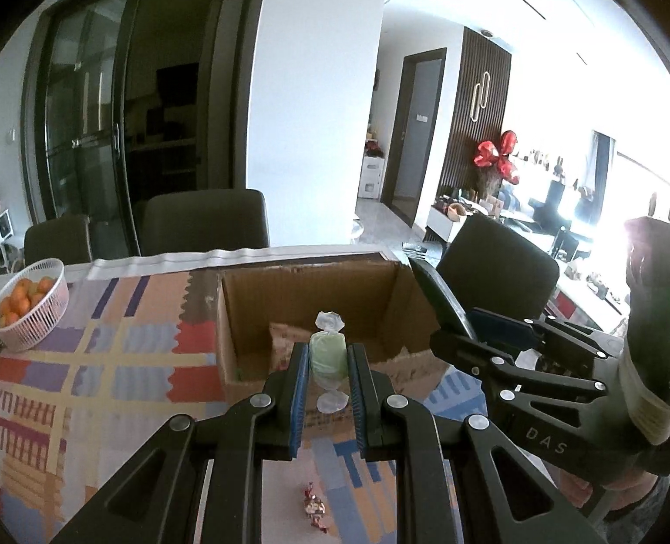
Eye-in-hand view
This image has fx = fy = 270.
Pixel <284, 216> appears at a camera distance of 54.5 inches.
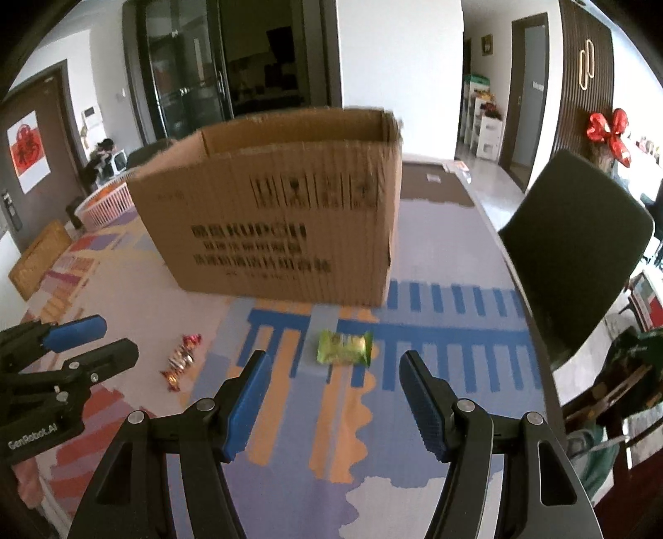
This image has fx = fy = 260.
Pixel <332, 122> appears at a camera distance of 9.1 inches.
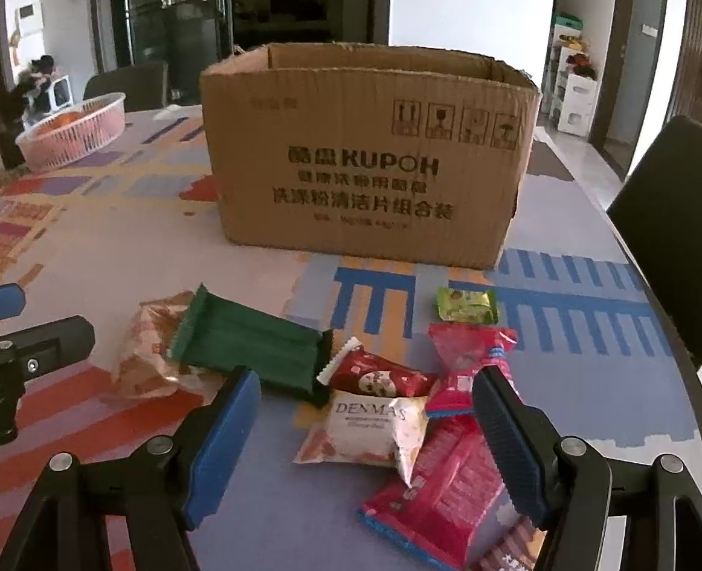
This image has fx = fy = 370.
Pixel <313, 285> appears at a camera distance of 10.8 inches.
